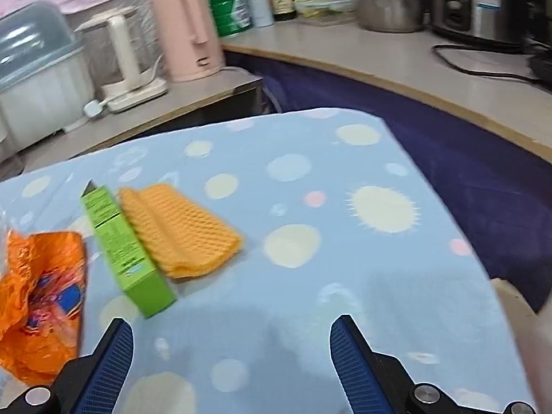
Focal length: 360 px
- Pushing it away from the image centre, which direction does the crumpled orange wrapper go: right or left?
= left
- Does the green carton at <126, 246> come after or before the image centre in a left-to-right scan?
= before
